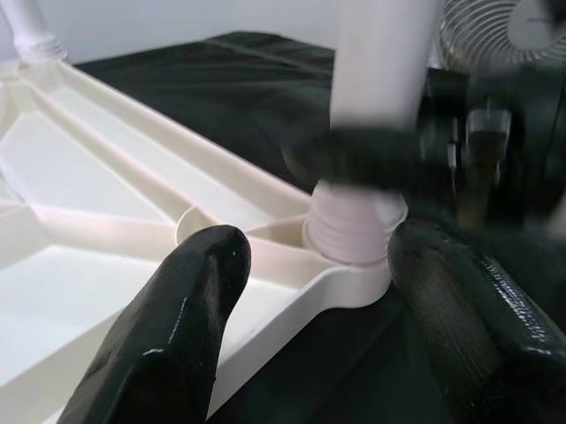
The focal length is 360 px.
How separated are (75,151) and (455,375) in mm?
337

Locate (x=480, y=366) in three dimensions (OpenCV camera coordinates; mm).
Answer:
(33, 26, 61)

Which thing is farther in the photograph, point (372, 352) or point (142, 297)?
point (372, 352)

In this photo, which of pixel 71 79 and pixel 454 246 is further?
pixel 71 79

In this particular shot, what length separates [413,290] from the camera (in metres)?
0.087

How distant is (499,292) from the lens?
0.063m

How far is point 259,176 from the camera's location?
0.236 metres

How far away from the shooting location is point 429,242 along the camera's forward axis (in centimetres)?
8.1

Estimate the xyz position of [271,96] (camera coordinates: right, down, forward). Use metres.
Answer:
(-0.016, -0.133, 0.418)

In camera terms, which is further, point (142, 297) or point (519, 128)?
point (519, 128)

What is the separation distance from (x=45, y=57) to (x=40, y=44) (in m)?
0.015

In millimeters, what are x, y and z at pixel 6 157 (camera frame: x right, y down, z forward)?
(-236, -45, 303)

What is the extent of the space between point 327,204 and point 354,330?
0.069m

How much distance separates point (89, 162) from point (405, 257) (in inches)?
11.35

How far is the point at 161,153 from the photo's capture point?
0.296 metres

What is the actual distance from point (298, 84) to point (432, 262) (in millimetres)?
407

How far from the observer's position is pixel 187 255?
77 mm

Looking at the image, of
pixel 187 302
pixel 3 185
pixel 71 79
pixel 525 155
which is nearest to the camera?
pixel 187 302

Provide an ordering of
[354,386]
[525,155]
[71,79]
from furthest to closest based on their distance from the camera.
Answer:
[71,79] → [354,386] → [525,155]

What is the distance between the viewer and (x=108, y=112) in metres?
0.357

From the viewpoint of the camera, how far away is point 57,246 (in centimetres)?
22.6

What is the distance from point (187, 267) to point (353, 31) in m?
0.110

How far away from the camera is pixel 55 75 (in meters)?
0.423
